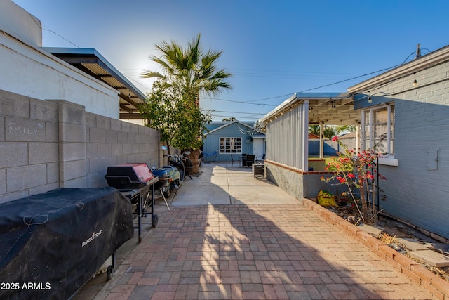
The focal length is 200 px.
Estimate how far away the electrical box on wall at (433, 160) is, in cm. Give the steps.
Edge pixels: (432, 149), (432, 170)
Physical size ~ 37.5 cm
Size in the image = 170 - 149 = 21 px
Distance = focal length * physical size / size in the image = 200 * 37.5 / 21 = 357.1 cm
